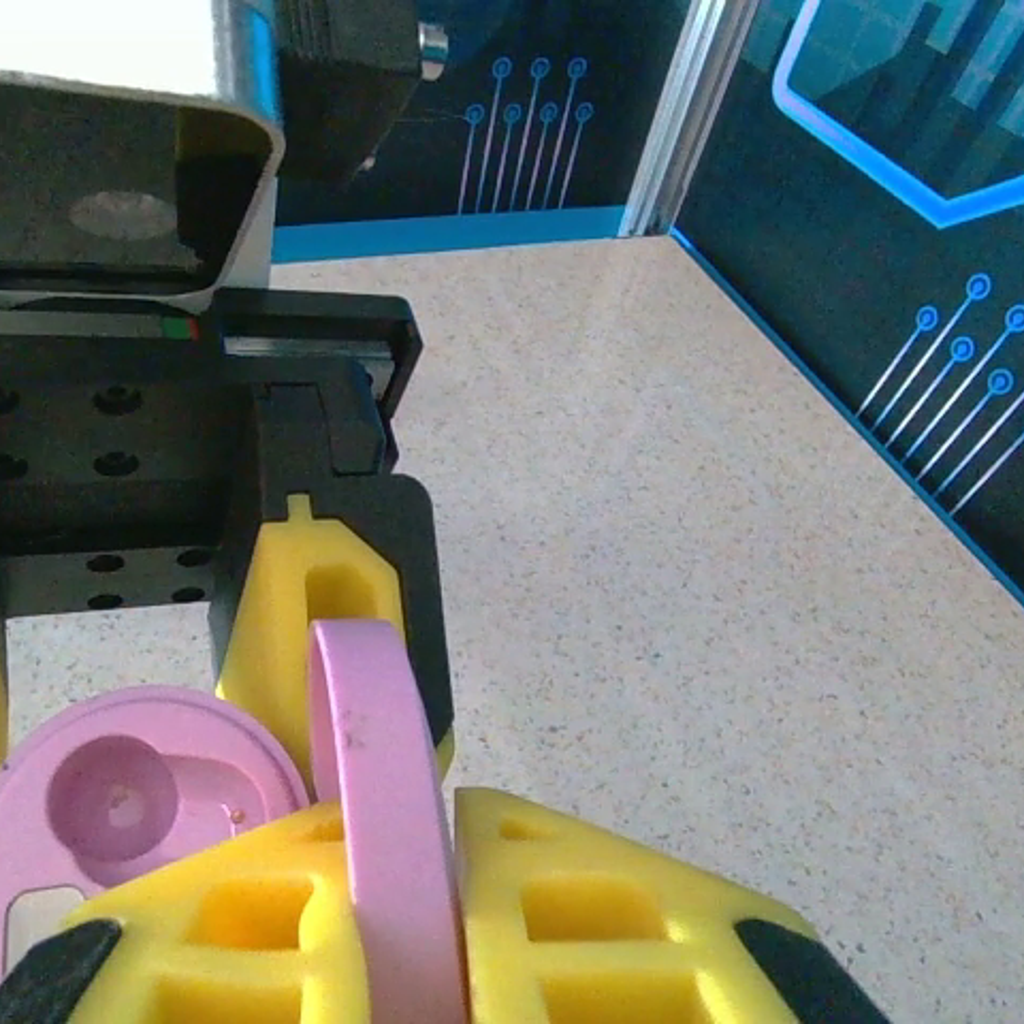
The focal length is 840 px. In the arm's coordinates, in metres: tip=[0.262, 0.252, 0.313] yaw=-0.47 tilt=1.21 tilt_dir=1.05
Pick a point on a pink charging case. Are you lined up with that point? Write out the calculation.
Pink charging case: at (139, 777)
Going straight down, the gripper lands at: (423, 830)
Offset right in the image ≈ -0.034 m
Offset up in the image ≈ 0.008 m
Image right, in the arm's axes = (cos(yaw), sin(yaw)) = (cos(-0.47), sin(-0.47)) = (0.892, -0.453)
Image up, in the arm's axes = (-sin(yaw), cos(yaw)) = (0.453, 0.892)
Move = offset right × image right + offset up × image up = -0.034 × (0.892, -0.453) + 0.008 × (0.453, 0.892) = (-0.027, 0.023) m
Target = tip + move = (0.262, 0.252) + (-0.027, 0.023) = (0.235, 0.275) m
Distance to move = √((-0.027)² + 0.023²) = 0.035 m
Lined up (within 0.02 m)? 0.035 ≥ 0.02, so no
